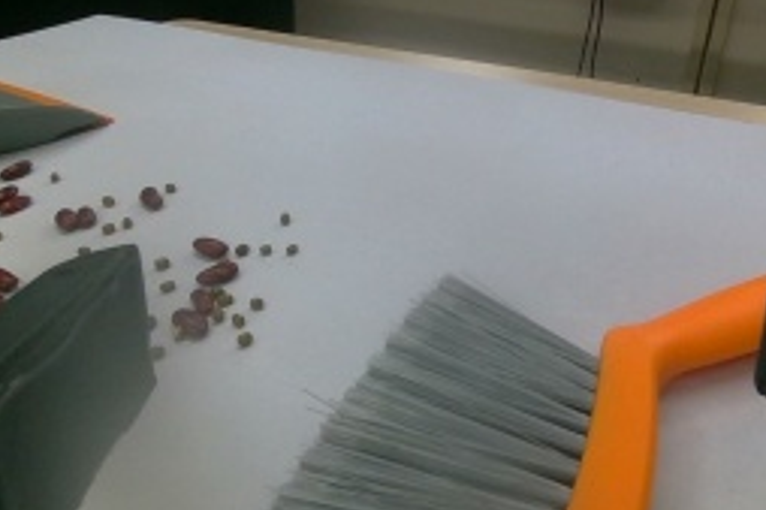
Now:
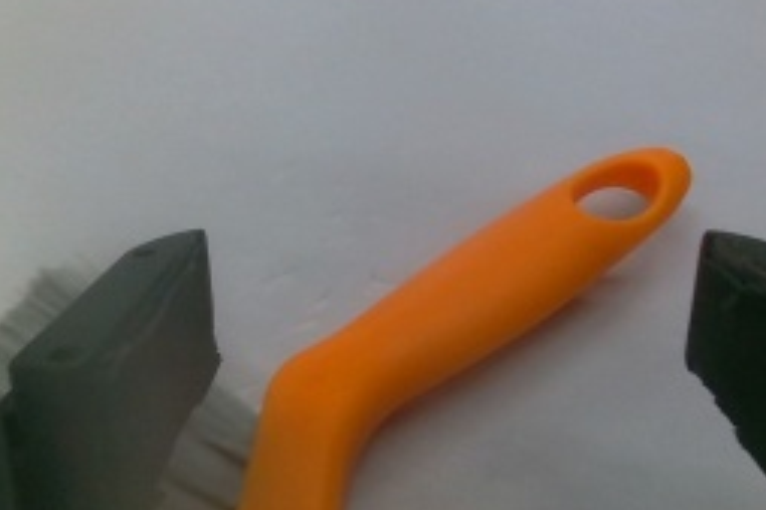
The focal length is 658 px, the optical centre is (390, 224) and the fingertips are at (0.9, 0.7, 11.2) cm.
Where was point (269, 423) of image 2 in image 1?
[610, 353]
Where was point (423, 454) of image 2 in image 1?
[699, 406]
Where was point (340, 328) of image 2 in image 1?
[640, 320]
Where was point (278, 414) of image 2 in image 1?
[614, 350]
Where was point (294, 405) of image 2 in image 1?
[623, 348]
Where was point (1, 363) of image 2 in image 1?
[429, 319]
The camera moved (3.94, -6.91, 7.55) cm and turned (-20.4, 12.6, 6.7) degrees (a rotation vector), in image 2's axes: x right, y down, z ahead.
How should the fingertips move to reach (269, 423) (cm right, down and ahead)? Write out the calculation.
Match in image 1: (610, 353)
Lens distortion: small
Without the rotation = (610, 353) rotated by (20.4, -12.6, -6.7) degrees = (456, 98)
Shift in y = 98 - 423 = -325 px
Pixels from centre = 98 - 224 = -126 px
Depth = (focal length × move down - pixels from centre × move ahead) / shift = (658 × (-6.91) - (-126) × 7.55) / (-325) = (-4546.78 - (-951.3)) / (-325) = -3595.48 / (-325) = 11.1 cm
Right of the camera = (x - centre x) × depth / focal length = (269 - 390) × 11.1 / 658 = -2.0 cm
Down from the camera = (y - centre y) × depth / focal length = (423 - 224) × 11.1 / 658 = 3.4 cm
Offset = (right, down, depth) - fingertips = (-2.0, 3.4, 11.1) - (0.9, 0.7, 11.2) = (-2.9, 2.7, -0.1) cm
Would the fingertips close on that exact spot? no
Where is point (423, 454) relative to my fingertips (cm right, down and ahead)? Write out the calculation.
Match in image 1: (699, 406)
Lens distortion: small
Without the rotation = (699, 406) rotated by (20.4, -12.6, -6.7) degrees = (535, 137)
Shift in y = 137 - 454 = -317 px
Pixels from centre = 137 - 224 = -87 px
Depth = (focal length × move down - pixels from centre × move ahead) / shift = (658 × (-6.91) - (-87) × 7.55) / (-317) = (-4546.78 - (-656.85)) / (-317) = -3889.93 / (-317) = 12.3 cm
Right of the camera = (x - centre x) × depth / focal length = (423 - 390) × 12.3 / 658 = 0.6 cm
Down from the camera = (y - centre y) × depth / focal length = (454 - 224) × 12.3 / 658 = 4.3 cm
Offset = (right, down, depth) - fingertips = (0.6, 4.3, 12.3) - (0.9, 0.7, 11.2) = (-0.3, 3.6, 1.1) cm
Would the fingertips close on that exact spot? no
